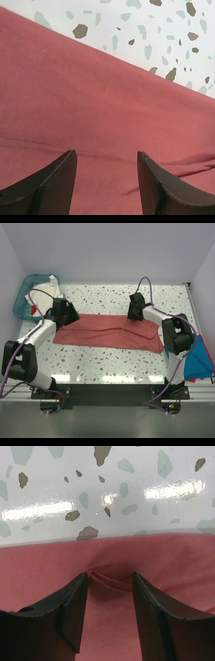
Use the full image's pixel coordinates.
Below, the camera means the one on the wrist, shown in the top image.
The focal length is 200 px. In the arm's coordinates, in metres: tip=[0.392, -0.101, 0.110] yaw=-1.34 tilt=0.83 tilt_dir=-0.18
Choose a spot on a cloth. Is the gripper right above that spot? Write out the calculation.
Cloth: pixel (78, 99)
Spot straight below the gripper: (75, 134)
Offset right in the image ≈ 0.003 m
Offset up in the image ≈ 0.040 m
Image right, in the arm's axes = (cos(yaw), sin(yaw)) = (cos(-1.34), sin(-1.34)) = (0.229, -0.973)
Image up, in the arm's axes = (-sin(yaw), cos(yaw)) = (0.973, 0.229)
Move = offset right × image right + offset up × image up = 0.003 × (0.229, -0.973) + 0.040 × (0.973, 0.229) = (0.040, 0.006) m
Goal = tip + move = (0.392, -0.101) + (0.040, 0.006) = (0.432, -0.095) m
Length of the move = √(0.040² + 0.006²) = 0.040 m
Lined up (within 0.02 m)? 0.040 ≥ 0.02, so no
